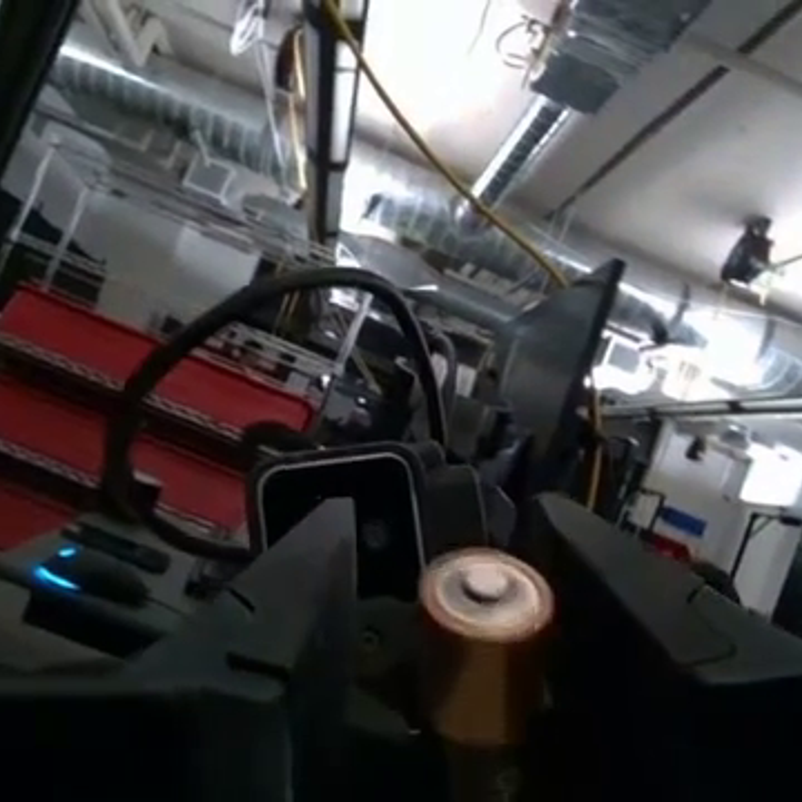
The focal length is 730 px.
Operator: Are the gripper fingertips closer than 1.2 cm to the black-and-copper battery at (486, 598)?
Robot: No
